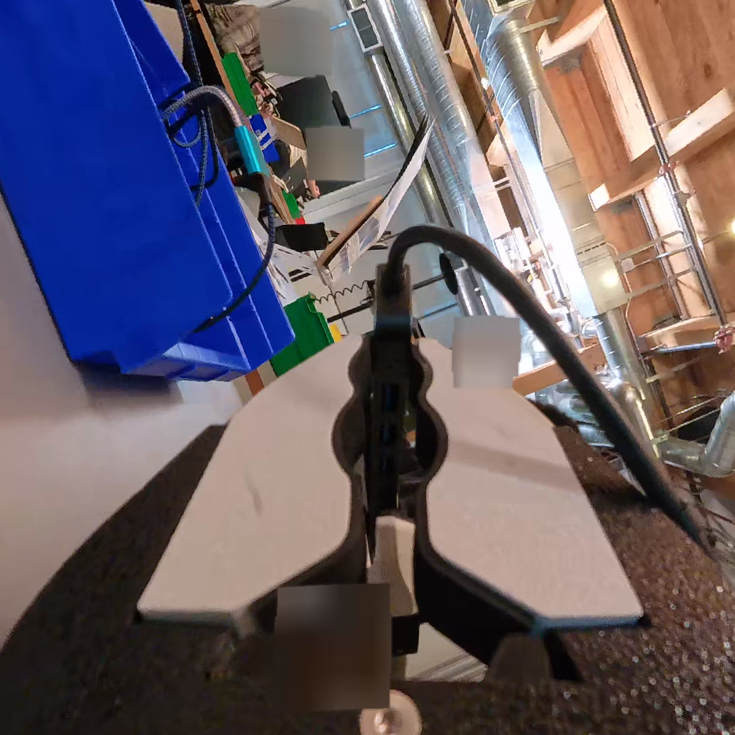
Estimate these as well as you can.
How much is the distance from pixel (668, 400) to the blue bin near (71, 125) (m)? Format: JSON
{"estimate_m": 4.820}
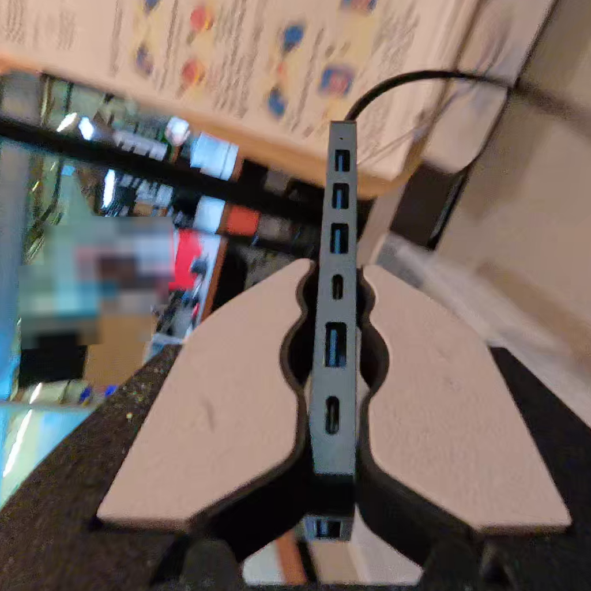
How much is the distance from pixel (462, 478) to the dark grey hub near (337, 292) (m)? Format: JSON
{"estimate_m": 0.061}
